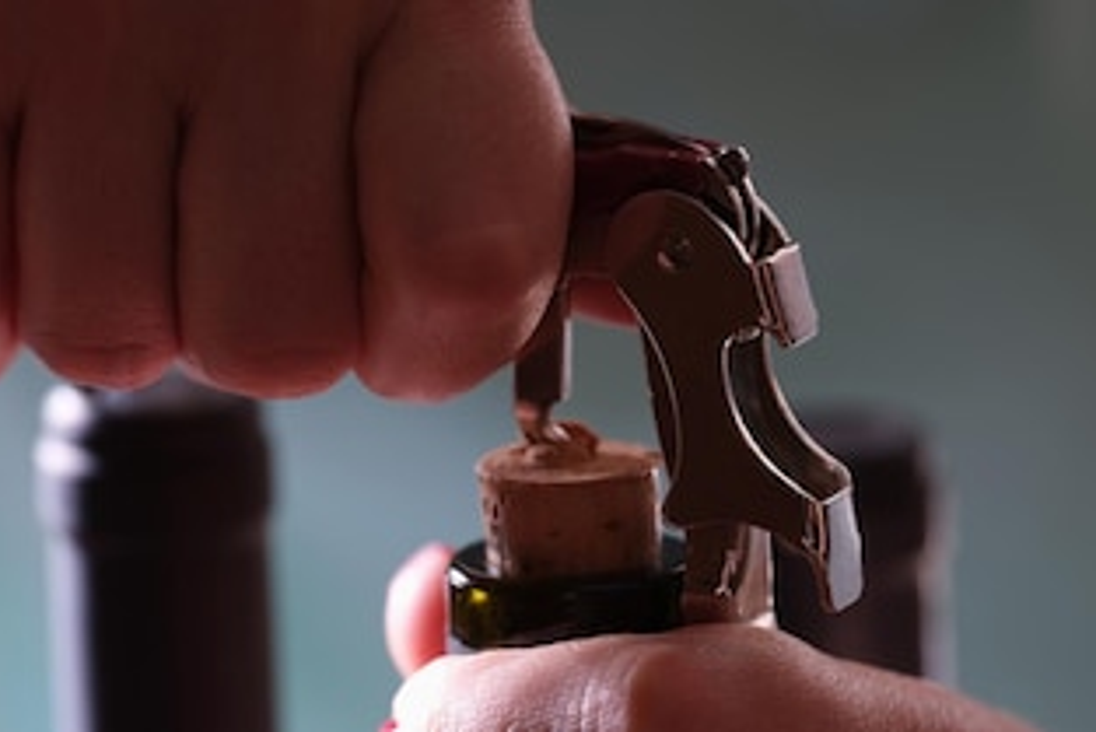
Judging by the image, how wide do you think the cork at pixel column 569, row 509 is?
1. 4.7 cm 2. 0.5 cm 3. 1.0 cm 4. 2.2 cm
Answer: 4.
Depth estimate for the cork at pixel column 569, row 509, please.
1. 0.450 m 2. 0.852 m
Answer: 1.
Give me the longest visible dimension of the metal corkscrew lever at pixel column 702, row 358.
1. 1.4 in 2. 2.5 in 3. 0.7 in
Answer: 2.
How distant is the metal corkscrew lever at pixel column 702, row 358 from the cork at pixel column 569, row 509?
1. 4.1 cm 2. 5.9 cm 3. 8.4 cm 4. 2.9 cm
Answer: 4.
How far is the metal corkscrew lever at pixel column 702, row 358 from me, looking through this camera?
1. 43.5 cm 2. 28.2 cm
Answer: 1.
